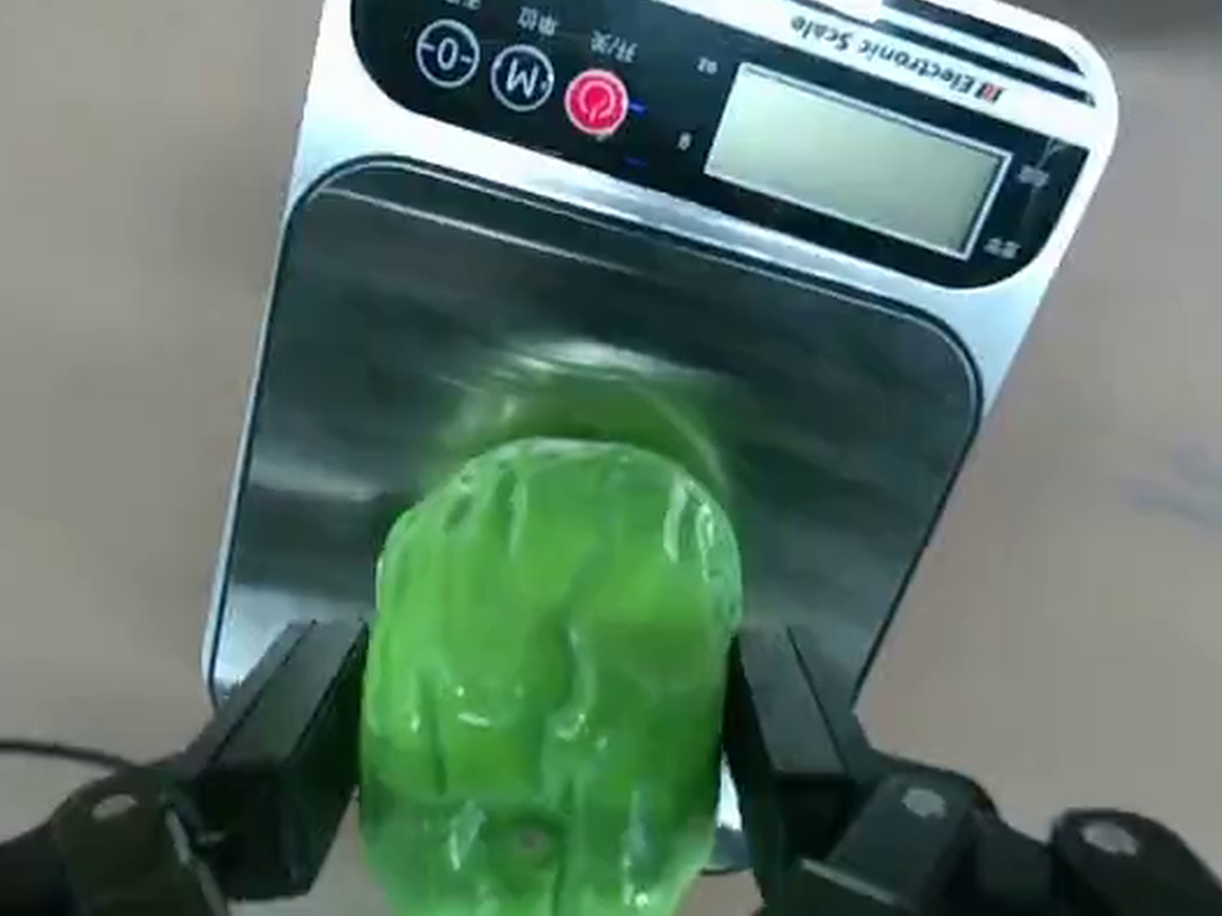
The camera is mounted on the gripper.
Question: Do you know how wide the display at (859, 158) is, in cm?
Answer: 2.1cm.

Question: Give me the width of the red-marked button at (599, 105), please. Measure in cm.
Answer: 1.2cm.

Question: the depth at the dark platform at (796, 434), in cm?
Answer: 18.2cm.

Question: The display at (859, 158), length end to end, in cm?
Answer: 5.3cm.

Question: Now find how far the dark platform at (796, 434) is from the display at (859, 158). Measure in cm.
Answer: 5.5cm.

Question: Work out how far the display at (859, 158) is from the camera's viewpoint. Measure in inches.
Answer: 6.7in.

